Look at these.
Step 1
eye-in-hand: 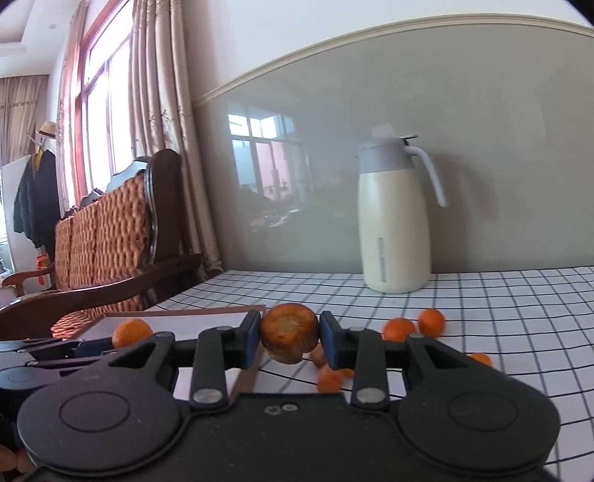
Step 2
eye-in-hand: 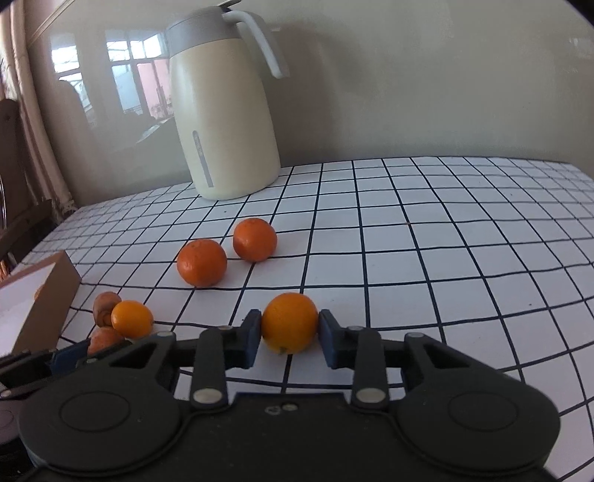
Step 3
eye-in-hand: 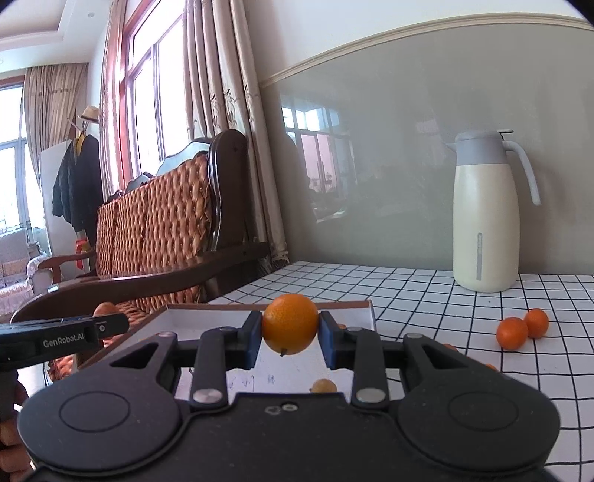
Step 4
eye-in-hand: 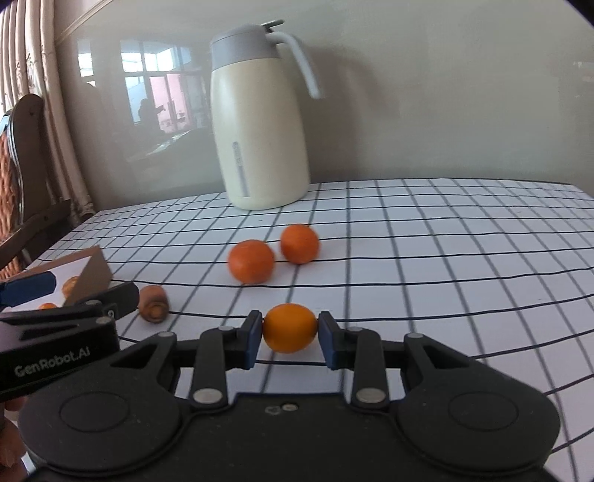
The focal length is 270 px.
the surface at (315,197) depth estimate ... 412 mm
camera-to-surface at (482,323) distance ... 160 mm
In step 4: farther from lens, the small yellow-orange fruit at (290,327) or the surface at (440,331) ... The surface at (440,331)
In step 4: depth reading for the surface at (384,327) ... 180 mm
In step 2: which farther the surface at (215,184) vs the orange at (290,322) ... The surface at (215,184)
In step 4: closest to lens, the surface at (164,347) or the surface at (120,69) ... The surface at (164,347)
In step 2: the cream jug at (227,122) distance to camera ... 308 mm
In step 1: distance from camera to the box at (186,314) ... 419 mm
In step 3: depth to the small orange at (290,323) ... 125 mm
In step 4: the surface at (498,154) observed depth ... 389 mm
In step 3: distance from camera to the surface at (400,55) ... 480 mm
